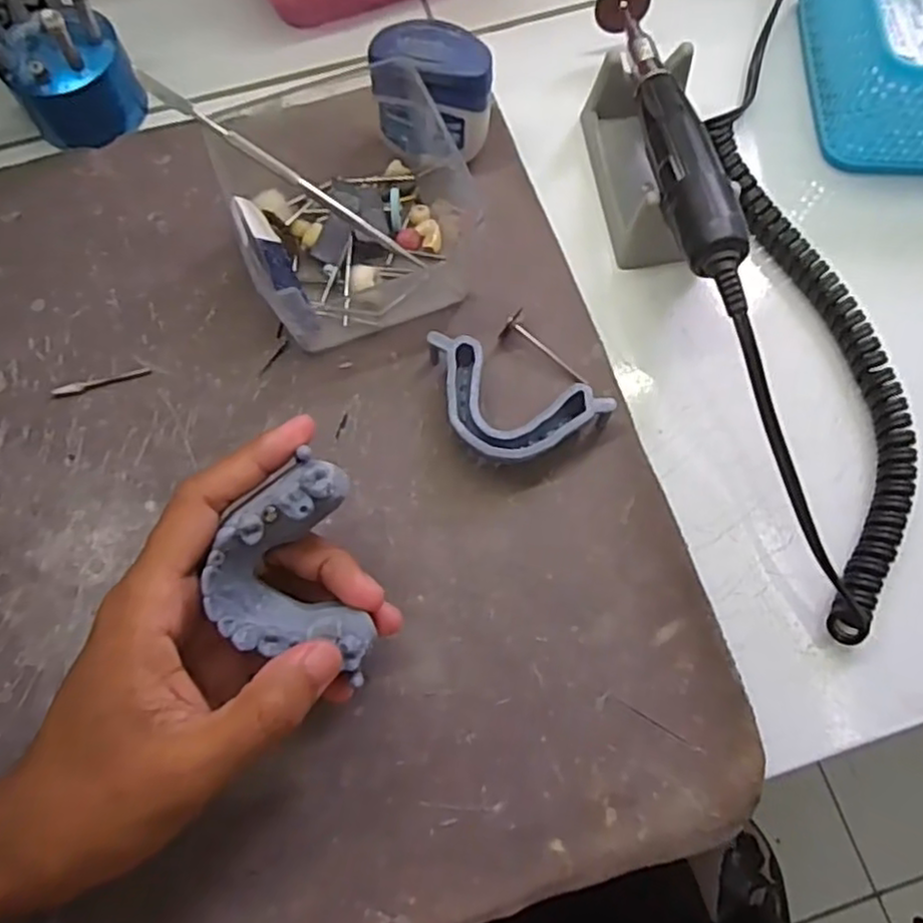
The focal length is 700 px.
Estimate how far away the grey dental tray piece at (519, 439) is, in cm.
30.5
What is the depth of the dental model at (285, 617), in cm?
23.9
